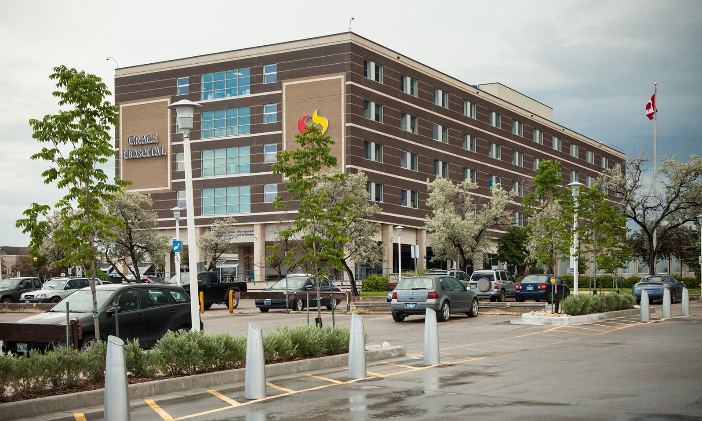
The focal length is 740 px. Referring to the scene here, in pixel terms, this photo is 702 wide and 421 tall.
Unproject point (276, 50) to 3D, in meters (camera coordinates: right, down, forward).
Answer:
(-6.23, -13.32, 61.66)

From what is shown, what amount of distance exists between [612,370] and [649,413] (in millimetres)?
4113

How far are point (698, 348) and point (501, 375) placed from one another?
600cm

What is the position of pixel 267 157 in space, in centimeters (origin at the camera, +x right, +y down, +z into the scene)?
(-703, -446, 6225)

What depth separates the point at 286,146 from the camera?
6025cm

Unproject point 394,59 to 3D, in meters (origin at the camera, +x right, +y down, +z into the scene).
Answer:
(3.77, -12.98, 63.38)

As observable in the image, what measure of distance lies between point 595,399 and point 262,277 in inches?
2161

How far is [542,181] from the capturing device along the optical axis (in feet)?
87.3

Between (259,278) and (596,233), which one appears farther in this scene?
(259,278)

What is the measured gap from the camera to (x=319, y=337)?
558 inches

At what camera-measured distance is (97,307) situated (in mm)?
15031

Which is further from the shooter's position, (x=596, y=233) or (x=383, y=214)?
(x=383, y=214)

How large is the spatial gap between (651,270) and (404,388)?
45785 mm

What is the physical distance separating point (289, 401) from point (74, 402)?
2874 mm

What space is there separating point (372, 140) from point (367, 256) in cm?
1394

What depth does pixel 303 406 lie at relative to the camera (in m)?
9.60

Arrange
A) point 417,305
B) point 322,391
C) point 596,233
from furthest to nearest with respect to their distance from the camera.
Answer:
point 596,233, point 417,305, point 322,391

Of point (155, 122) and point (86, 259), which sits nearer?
point (86, 259)

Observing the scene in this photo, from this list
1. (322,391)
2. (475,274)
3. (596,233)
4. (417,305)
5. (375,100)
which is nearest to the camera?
(322,391)

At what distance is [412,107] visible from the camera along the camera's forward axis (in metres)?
65.6

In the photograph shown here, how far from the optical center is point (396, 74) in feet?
209

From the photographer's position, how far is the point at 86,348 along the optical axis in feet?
39.2

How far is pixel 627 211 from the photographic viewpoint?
52906mm
